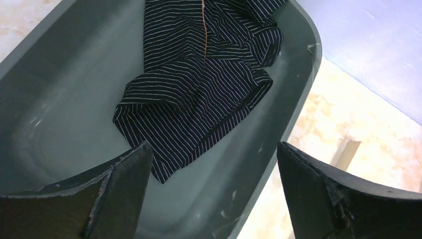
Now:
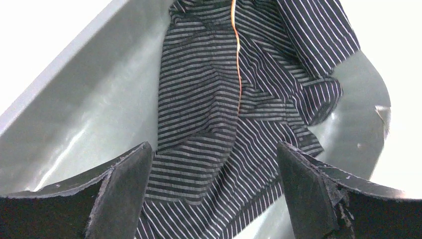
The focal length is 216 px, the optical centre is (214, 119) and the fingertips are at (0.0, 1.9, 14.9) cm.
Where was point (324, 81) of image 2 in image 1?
[268, 28]
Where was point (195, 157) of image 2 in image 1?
[173, 73]
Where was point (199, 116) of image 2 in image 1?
[175, 53]
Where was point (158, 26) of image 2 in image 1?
out of view
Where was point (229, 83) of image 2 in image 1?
[197, 29]
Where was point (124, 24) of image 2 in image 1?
out of view
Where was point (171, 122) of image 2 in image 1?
[154, 58]
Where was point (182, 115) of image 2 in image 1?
[163, 54]
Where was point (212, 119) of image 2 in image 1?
[184, 52]
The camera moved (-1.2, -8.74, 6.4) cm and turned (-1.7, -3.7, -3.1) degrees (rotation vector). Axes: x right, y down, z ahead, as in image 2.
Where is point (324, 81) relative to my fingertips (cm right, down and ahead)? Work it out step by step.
In image 1: (268, 28)
Lens distortion: small
With the camera's turn undone = (268, 28) rotated by (1.7, 3.7, 3.1) degrees = (289, 22)
Parallax in y = 22 - 81 = -59 px
Pixels from centre = 22 - 119 = -97 px
Depth = (focal length * move down - pixels from centre * move ahead) / parallax = (216 * (-8.74) - (-97) * 6.4) / (-59) = (-1887.84 - (-620.8)) / (-59) = -1267.04 / (-59) = 21.5 cm
Right of the camera = (x - centre x) * depth / focal length = (324 - 214) * 21.5 / 216 = 10.9 cm
Down from the camera = (y - centre y) * depth / focal length = (81 - 119) * 21.5 / 216 = -3.8 cm
Offset = (right, down, depth) - fingertips = (10.9, -3.8, 21.5) - (0.0, 1.9, 14.9) = (10.9, -5.7, 6.6) cm
Would the fingertips close on that exact spot? no
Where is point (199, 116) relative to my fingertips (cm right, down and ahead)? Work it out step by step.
In image 1: (175, 53)
Lens distortion: small
With the camera's turn undone = (175, 53) rotated by (1.7, 3.7, 3.1) degrees = (193, 45)
Parallax in y = 45 - 116 = -71 px
Pixels from centre = 45 - 119 = -74 px
Depth = (focal length * move down - pixels from centre * move ahead) / parallax = (216 * (-8.74) - (-74) * 6.4) / (-71) = (-1887.84 - (-473.6)) / (-71) = -1414.24 / (-71) = 19.9 cm
Right of the camera = (x - centre x) * depth / focal length = (199 - 214) * 19.9 / 216 = -1.4 cm
Down from the camera = (y - centre y) * depth / focal length = (116 - 119) * 19.9 / 216 = -0.3 cm
Offset = (right, down, depth) - fingertips = (-1.4, -0.3, 19.9) - (0.0, 1.9, 14.9) = (-1.4, -2.2, 5.0) cm
Would the fingertips close on that exact spot? no
